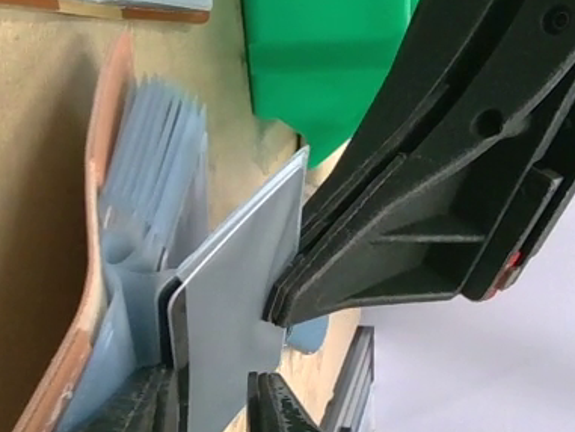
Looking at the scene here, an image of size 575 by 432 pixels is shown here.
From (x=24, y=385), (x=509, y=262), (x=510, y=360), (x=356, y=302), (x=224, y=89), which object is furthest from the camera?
(x=510, y=360)

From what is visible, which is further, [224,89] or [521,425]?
[521,425]

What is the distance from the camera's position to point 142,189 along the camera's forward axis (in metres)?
0.146

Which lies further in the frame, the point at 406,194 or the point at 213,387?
the point at 406,194

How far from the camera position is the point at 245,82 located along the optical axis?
0.332 meters

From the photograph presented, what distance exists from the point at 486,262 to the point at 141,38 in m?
0.140

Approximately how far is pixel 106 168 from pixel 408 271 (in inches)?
4.46

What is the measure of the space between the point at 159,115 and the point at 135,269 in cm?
4.5

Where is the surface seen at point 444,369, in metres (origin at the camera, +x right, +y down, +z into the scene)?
(0.190, 0.187, 0.785)

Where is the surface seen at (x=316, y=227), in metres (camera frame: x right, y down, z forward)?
(0.008, 0.004, 0.186)

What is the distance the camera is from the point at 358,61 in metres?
0.313

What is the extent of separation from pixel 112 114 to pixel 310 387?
376mm

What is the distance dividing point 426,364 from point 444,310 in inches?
2.99

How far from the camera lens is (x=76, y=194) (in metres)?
0.184

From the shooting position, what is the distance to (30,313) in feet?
0.532

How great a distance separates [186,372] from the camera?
14.7 cm

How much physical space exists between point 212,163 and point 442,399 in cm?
60.8

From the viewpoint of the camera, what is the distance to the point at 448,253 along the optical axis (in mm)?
227

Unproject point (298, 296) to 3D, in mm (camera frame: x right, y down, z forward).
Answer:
(3, 22, 178)

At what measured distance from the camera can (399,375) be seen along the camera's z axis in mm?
805

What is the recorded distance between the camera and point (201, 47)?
0.275 m

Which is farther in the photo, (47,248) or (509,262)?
(509,262)

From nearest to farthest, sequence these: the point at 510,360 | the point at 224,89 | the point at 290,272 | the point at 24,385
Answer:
the point at 24,385, the point at 290,272, the point at 224,89, the point at 510,360
